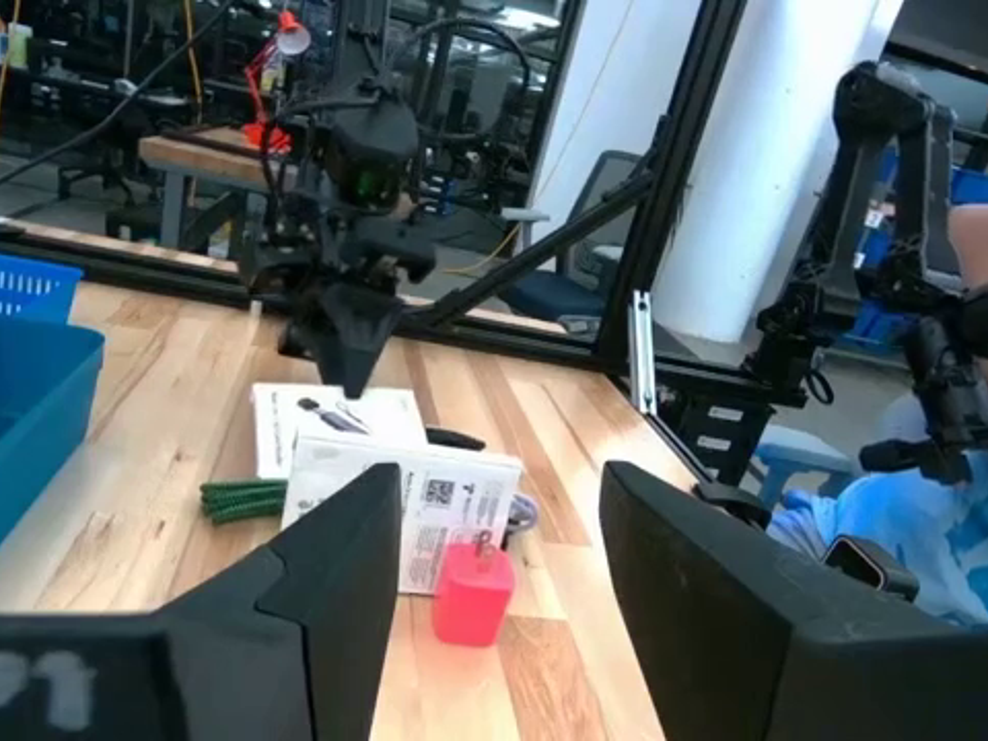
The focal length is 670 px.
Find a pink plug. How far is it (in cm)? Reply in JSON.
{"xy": [476, 577], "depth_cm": 32.6}
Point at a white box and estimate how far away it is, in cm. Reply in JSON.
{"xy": [457, 482], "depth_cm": 33.1}
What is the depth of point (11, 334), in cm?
41.4
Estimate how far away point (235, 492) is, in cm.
38.8
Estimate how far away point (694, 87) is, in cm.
71.5
